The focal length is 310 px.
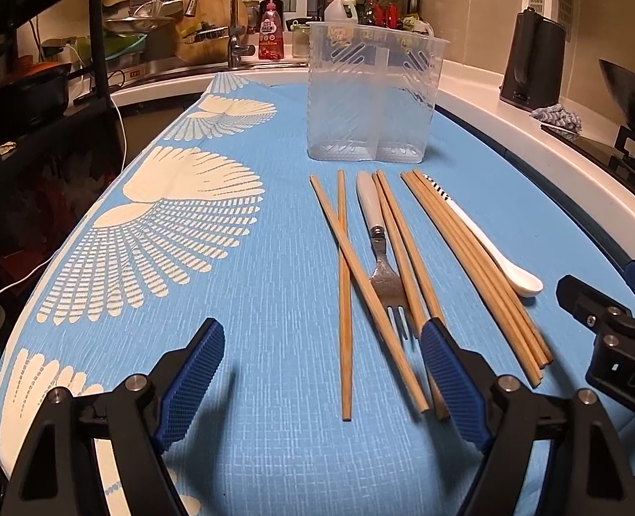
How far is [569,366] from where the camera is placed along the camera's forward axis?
12.9 cm

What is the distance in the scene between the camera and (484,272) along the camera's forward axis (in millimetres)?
189

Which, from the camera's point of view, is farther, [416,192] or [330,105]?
[330,105]

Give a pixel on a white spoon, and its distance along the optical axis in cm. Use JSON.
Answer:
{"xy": [495, 255], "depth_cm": 20.1}

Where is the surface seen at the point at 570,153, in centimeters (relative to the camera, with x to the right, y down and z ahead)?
(34.5, -13.7, 28.9)

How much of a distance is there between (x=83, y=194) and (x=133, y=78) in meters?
0.566

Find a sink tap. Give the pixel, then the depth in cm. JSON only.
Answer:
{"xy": [234, 17], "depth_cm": 82.5}

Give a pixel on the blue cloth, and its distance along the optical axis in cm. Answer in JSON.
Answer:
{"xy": [249, 264], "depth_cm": 19.8}

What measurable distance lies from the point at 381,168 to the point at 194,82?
586 mm

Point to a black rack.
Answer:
(98,25)

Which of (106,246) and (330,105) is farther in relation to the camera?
(330,105)

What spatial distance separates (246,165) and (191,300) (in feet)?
0.616

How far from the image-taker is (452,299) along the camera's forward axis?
17.3cm

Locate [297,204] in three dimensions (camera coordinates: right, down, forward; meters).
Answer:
(-0.017, -0.045, 0.254)

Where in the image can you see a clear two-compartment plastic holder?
[372,96]

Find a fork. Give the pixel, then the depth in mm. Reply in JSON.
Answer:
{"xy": [384, 264], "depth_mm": 194}

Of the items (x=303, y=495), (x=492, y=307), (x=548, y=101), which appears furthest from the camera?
(x=548, y=101)

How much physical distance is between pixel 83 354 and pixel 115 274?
0.066 metres

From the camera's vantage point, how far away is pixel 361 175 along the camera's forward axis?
0.915 ft

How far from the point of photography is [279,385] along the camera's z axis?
133mm

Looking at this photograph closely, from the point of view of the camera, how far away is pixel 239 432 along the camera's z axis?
11.3 cm

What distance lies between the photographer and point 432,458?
103 mm

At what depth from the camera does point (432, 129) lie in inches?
17.30
